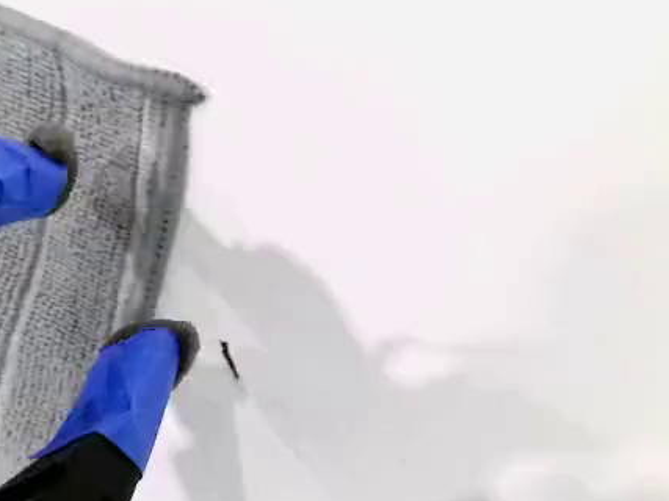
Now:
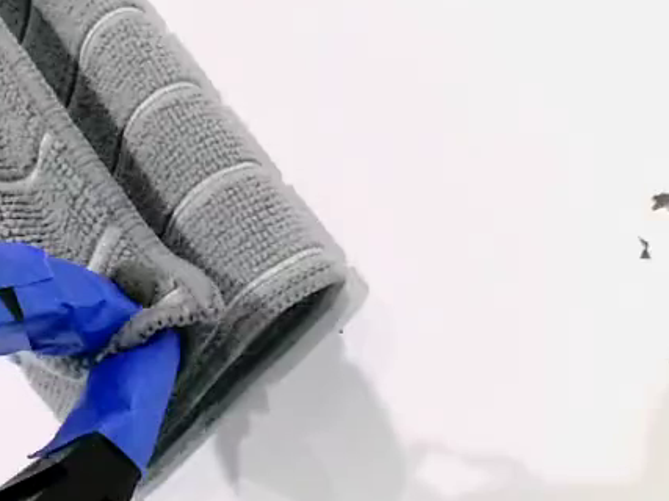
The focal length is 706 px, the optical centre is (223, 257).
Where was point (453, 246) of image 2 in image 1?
out of view
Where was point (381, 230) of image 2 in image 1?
out of view
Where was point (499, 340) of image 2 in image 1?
out of view
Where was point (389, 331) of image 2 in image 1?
out of view
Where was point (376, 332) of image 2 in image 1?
out of view
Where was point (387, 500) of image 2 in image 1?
out of view
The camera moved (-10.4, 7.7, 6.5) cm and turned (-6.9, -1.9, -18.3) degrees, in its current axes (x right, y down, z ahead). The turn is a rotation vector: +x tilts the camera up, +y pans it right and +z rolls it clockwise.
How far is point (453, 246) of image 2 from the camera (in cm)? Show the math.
Same point in image 1: out of view, so can't triangulate
Depth by eye ≈ 15.2 cm
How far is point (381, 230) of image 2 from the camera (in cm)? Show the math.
Same point in image 1: out of view, so can't triangulate
Depth by eye ≈ 15.9 cm
